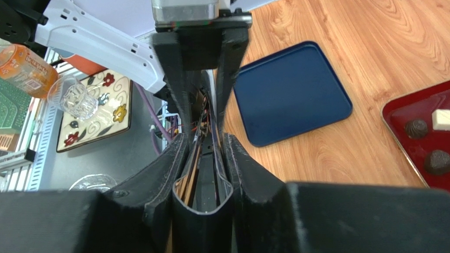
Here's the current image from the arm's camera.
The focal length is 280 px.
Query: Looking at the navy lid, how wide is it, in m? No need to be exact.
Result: about 0.19 meters
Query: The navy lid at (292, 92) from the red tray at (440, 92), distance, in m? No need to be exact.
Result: about 0.22 meters
